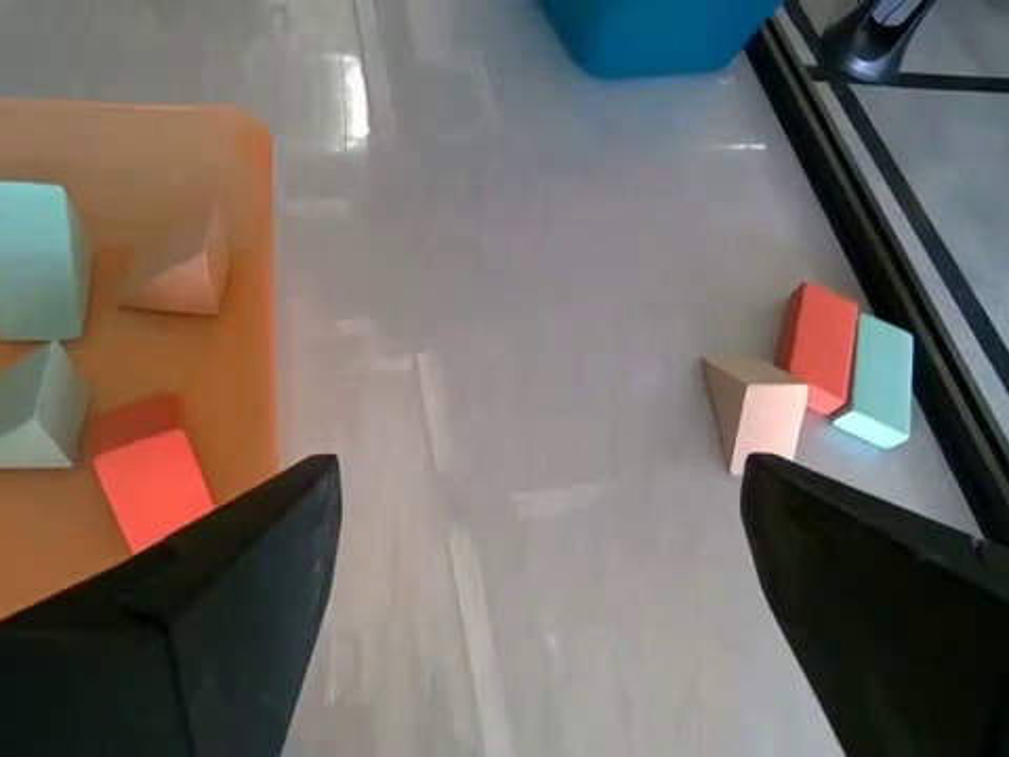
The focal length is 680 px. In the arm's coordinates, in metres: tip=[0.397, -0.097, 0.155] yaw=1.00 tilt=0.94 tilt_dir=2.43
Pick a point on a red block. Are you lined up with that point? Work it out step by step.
Red block: pixel (150, 478)
Spot straight below the gripper: (417, 661)
Error right in the picture ~ -0.094 m
Error up in the picture ~ 0.049 m
Picture right, in the arm's axes = (cos(yaw), sin(yaw)) = (cos(1.00), sin(1.00)) = (0.540, 0.841)
Picture up, in the arm's axes = (-sin(yaw), cos(yaw)) = (-0.841, 0.540)
Move = error right * picture right + error up * picture up = -0.094 * (0.540, 0.841) + 0.049 * (-0.841, 0.540) = (-0.092, -0.053) m
New position = tip + move = (0.397, -0.097) + (-0.092, -0.053) = (0.305, -0.150) m
Length of the move = sqrt((-0.092)**2 + (-0.053)**2) = 0.106 m
Lined up (within 0.02 m)? 0.106 >= 0.02, so no
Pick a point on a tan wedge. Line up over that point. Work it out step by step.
Tan wedge: pixel (188, 276)
Spot straight below the gripper: (417, 661)
Error right in the picture ~ -0.098 m
Error up in the picture ~ 0.126 m
Picture right, in the arm's axes = (cos(yaw), sin(yaw)) = (cos(1.00), sin(1.00)) = (0.540, 0.841)
Picture up, in the arm's axes = (-sin(yaw), cos(yaw)) = (-0.841, 0.540)
Move = error right * picture right + error up * picture up = -0.098 * (0.540, 0.841) + 0.126 * (-0.841, 0.540) = (-0.159, -0.014) m
New position = tip + move = (0.397, -0.097) + (-0.159, -0.014) = (0.238, -0.111) m
Length of the move = sqrt((-0.159)**2 + (-0.014)**2) = 0.160 m
Lined up before the move (within 0.02 m)? 0.160 >= 0.02, so no
